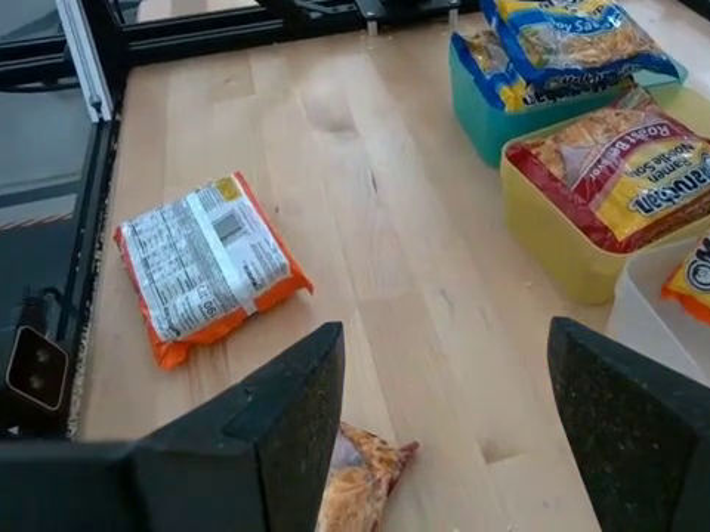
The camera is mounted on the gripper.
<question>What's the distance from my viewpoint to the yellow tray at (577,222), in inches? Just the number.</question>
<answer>11.8</answer>
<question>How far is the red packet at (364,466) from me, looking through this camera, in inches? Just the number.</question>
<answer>9.8</answer>
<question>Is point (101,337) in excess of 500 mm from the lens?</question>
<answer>No</answer>
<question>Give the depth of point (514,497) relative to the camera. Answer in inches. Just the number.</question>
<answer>10.1</answer>
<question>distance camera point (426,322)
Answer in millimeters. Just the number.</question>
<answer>335</answer>
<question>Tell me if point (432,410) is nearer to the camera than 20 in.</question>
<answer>Yes</answer>
